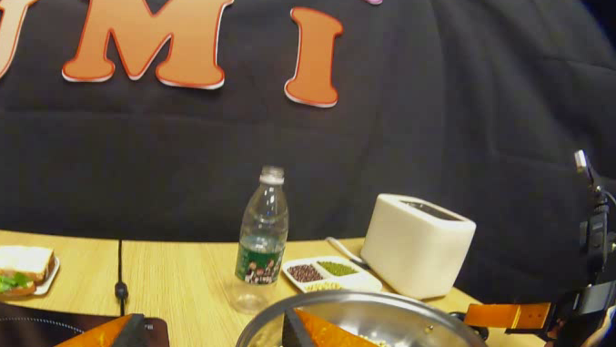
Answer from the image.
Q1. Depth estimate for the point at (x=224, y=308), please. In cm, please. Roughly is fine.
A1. About 36 centimeters

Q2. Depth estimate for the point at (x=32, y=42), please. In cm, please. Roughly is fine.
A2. About 35 centimeters

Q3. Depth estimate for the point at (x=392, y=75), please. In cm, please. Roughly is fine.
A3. About 80 centimeters

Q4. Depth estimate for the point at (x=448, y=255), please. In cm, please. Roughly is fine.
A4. About 45 centimeters

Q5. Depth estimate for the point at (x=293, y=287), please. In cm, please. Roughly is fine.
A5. About 45 centimeters

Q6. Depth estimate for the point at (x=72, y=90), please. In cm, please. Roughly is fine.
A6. About 43 centimeters

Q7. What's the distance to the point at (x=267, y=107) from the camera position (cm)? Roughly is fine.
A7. About 63 centimeters

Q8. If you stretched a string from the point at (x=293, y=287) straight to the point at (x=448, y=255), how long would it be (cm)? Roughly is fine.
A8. About 27 centimeters

